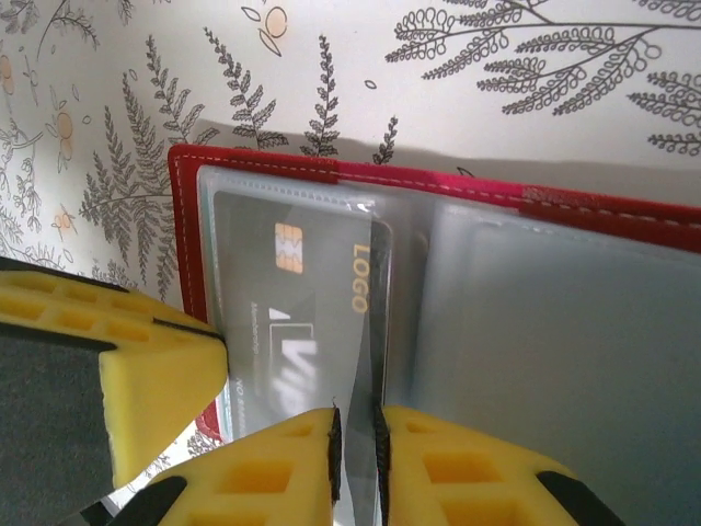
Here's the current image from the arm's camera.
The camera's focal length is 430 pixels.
Q1. Which is nearer in depth, the spot at (383, 242) or the spot at (226, 256)?
A1. the spot at (383, 242)

Q2. how far away is the spot at (96, 114) from the black card at pixel (296, 318)
Answer in cm. Round it.
A2. around 12 centimeters

Q3. Estimate the camera's range to the black card at pixel (296, 318). Answer in cm. Round it.
A3. around 12 centimeters

Q4. Compute the depth of the spot at (250, 373) in camera coordinates. Answer in cm. Round it.
A4. around 13 centimeters

Q5. i need the depth for the spot at (82, 499)
Answer in cm. Round it.
A5. around 10 centimeters

Q6. Please compute the straight-line distance between the spot at (64, 103) and the spot at (272, 83). Answer in cm. Round it.
A6. around 12 centimeters

